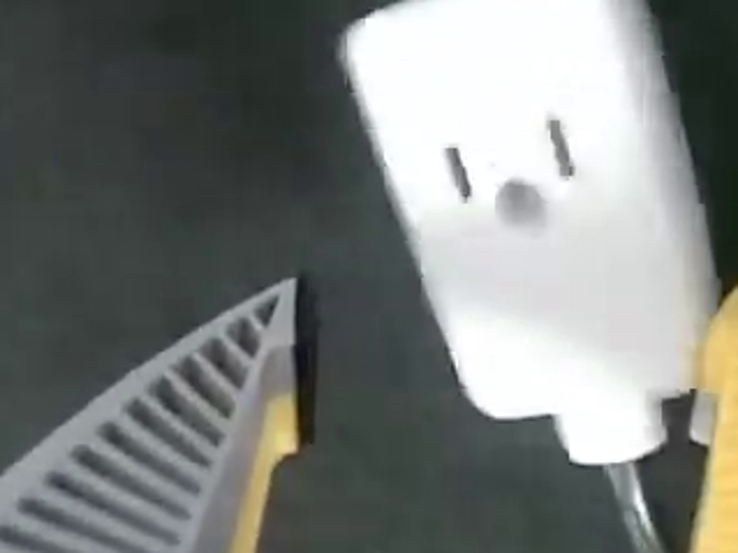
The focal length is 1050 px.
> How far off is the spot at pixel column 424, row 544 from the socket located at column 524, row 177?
6.4 cm
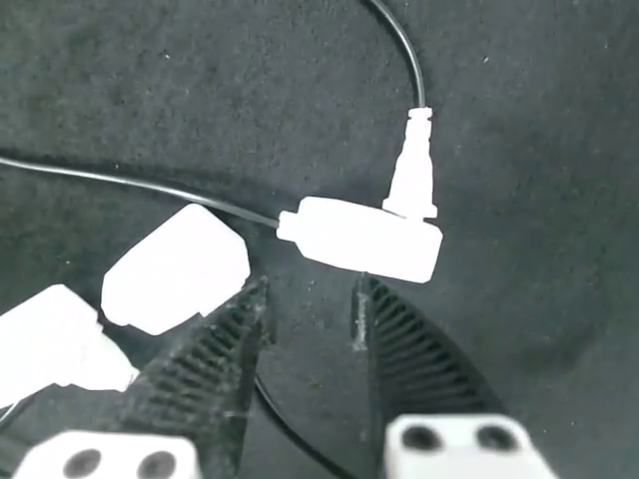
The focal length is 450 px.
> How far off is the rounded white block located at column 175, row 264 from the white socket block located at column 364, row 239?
6.9 cm
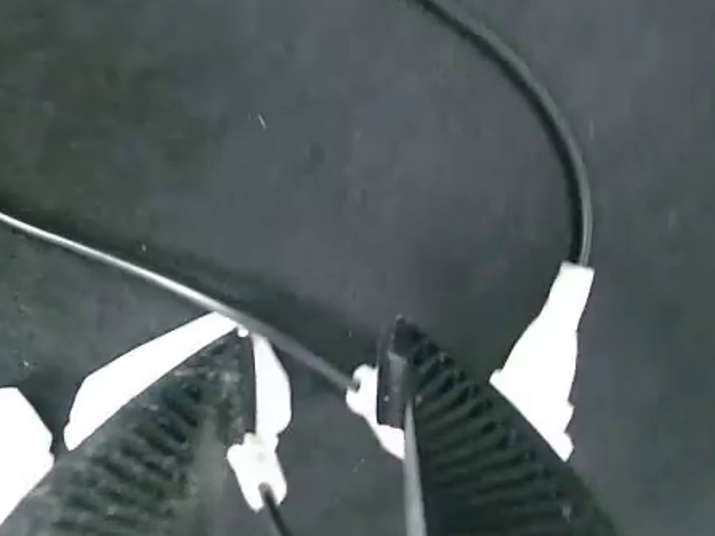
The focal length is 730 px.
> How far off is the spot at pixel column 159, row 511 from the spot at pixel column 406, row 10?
12.7 cm
